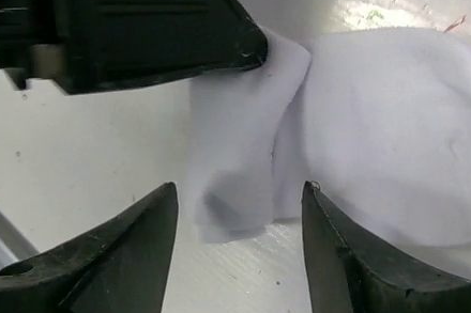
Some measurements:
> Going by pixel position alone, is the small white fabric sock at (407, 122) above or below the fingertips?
above
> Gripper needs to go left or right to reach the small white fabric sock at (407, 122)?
right
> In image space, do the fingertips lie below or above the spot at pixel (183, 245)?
above
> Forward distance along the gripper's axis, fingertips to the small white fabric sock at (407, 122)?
3.2 cm
